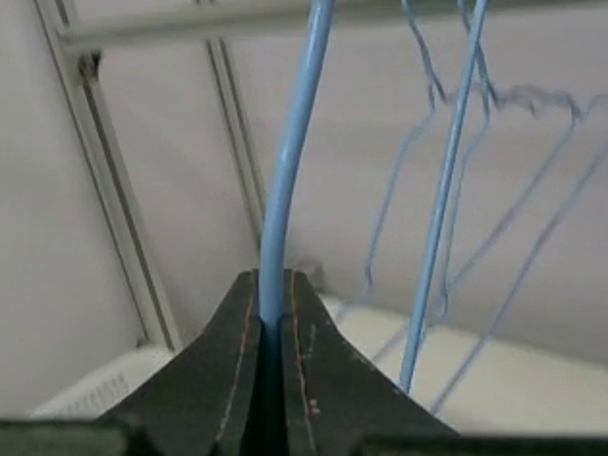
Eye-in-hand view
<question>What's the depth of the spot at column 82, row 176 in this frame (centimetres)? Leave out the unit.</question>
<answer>101</answer>
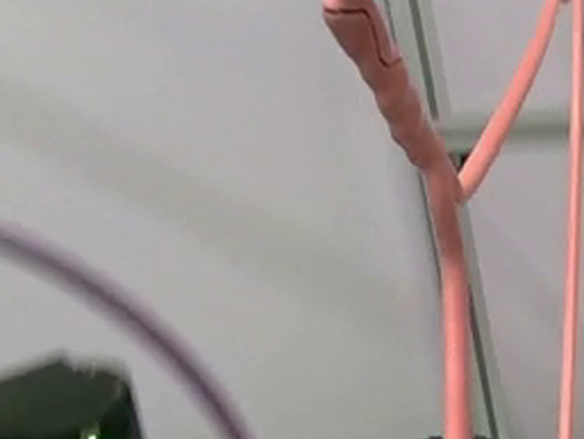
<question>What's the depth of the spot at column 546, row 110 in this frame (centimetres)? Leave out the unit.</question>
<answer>72</answer>
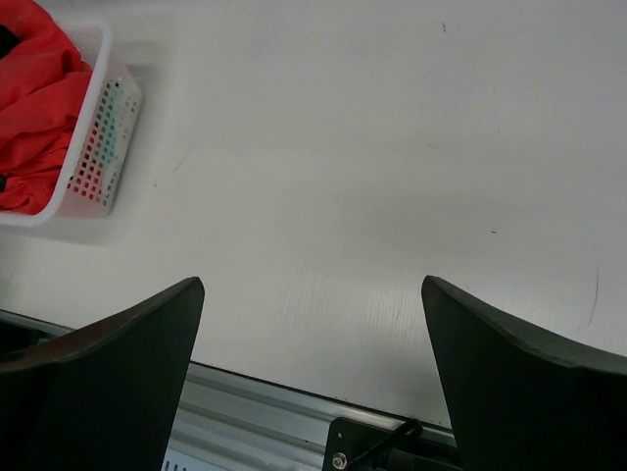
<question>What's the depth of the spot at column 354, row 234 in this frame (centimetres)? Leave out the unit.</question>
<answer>41</answer>
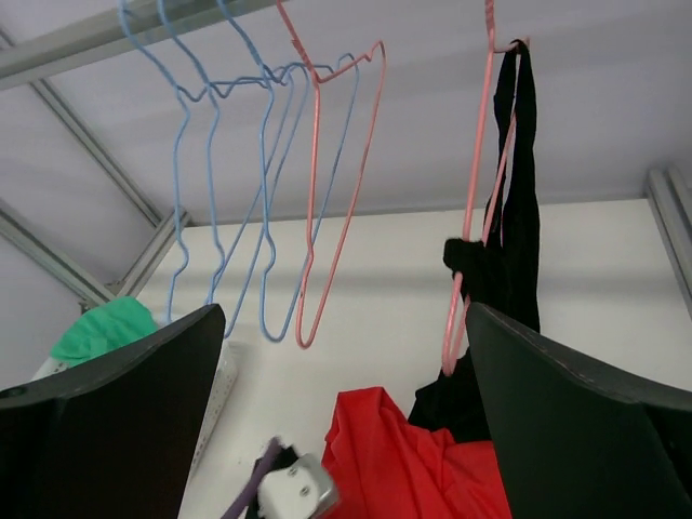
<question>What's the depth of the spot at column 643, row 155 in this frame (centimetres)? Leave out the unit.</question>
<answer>66</answer>
